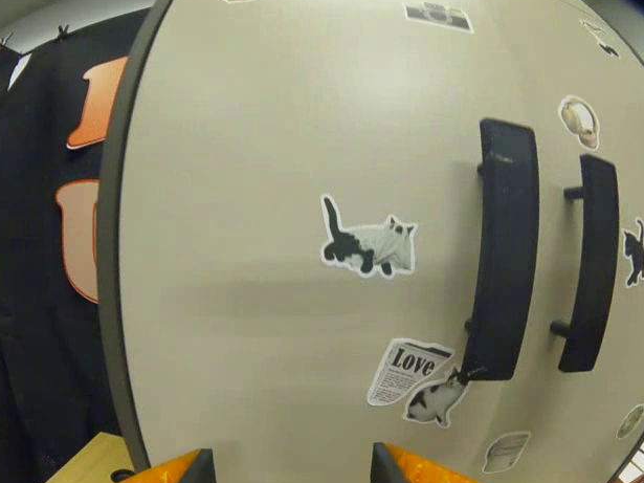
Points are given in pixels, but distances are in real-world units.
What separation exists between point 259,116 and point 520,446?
1.137 ft

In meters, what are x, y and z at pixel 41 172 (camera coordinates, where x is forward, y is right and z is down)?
(0.653, -0.734, -0.261)

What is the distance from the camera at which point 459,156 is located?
0.636ft

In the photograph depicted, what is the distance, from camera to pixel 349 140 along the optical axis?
0.628ft

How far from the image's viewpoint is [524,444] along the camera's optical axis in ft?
0.645

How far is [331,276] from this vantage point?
190 millimetres

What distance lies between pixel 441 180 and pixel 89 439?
1.072 metres

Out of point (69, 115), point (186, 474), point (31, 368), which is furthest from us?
point (69, 115)

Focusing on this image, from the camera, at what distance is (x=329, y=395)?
18.9 centimetres

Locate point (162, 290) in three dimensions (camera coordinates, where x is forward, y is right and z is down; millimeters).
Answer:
(188, -98, 32)

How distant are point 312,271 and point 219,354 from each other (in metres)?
0.083

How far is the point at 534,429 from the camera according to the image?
0.647 feet

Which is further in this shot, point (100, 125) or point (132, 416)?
point (100, 125)

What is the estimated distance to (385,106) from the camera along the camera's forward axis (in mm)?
193

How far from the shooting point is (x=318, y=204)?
0.190 meters

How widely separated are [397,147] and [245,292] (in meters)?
0.134

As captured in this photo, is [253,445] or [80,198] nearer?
[253,445]

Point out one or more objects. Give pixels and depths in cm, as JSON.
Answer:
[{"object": "shoe cabinet", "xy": [272, 285], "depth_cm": 18.9}]
